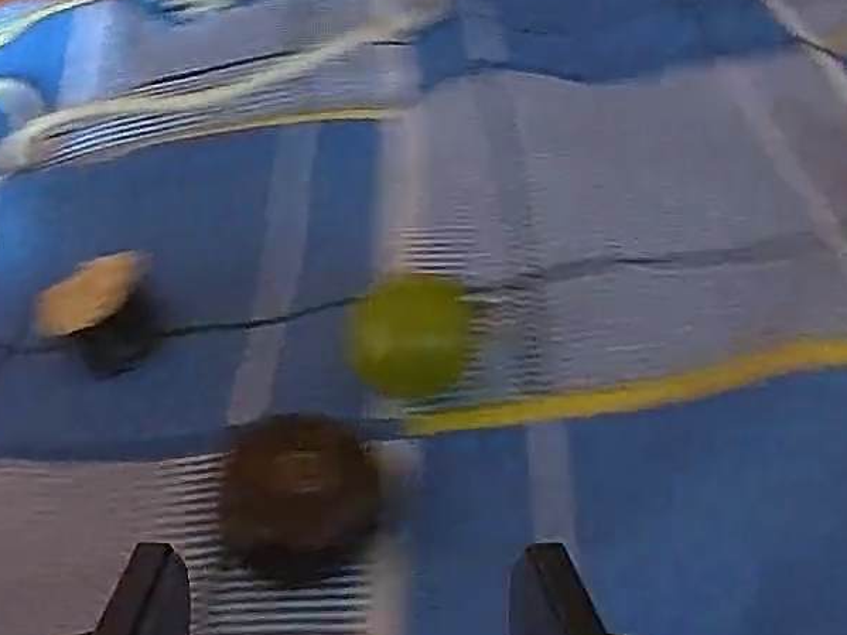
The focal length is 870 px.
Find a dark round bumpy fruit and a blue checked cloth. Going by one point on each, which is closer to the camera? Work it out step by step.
Dark round bumpy fruit: at (299, 492), depth ~ 18.7 cm
Blue checked cloth: at (789, 617), depth ~ 15.2 cm
Compare the depths: 15.2 < 18.7
Closer to the camera: blue checked cloth
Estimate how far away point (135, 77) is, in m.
0.407
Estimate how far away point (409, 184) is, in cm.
29.2
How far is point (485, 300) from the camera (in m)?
0.245
